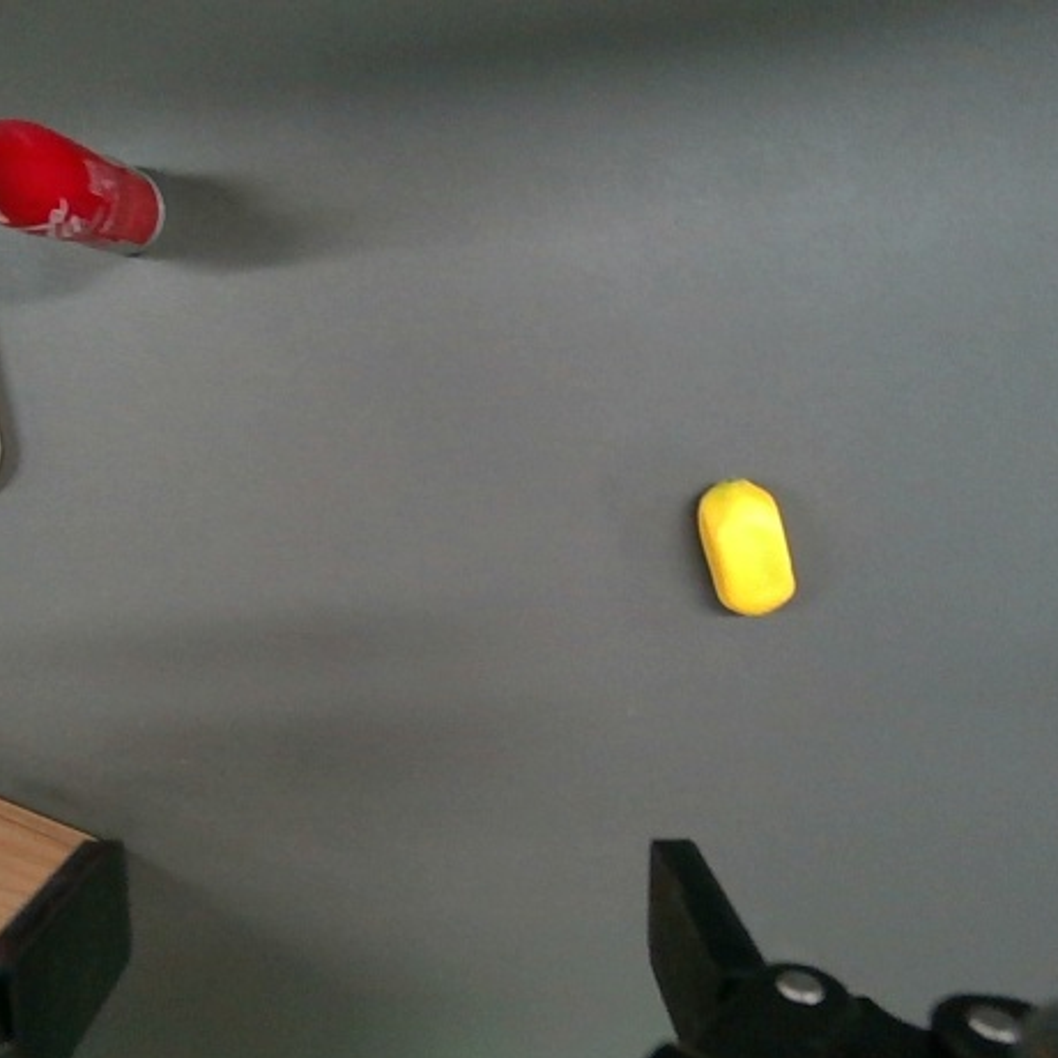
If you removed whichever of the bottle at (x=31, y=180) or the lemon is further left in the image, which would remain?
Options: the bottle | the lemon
the lemon
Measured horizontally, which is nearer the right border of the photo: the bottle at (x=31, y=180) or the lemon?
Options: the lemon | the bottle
the lemon
